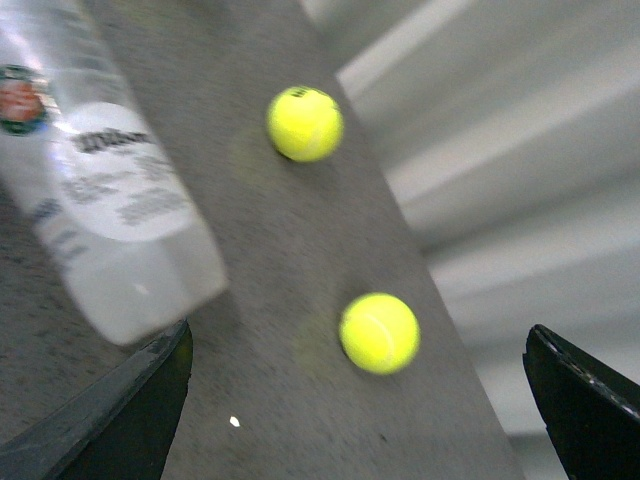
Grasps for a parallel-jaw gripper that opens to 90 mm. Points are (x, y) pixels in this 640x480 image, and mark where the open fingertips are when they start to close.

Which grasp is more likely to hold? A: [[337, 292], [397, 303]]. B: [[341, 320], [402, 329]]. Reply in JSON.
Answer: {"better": "B", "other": "slips"}

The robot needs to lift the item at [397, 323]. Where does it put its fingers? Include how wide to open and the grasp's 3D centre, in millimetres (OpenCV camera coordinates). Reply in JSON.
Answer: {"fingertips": [[364, 288], [387, 381]], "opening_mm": 82, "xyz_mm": [48, 78, 351]}

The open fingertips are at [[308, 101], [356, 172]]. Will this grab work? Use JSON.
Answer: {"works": false, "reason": "slips"}

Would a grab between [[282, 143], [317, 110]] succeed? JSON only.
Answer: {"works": true}

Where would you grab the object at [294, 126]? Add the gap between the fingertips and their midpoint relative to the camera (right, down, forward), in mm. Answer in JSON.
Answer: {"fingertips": [[276, 86], [329, 164]], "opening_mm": 88, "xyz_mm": [-16, -114, 381]}

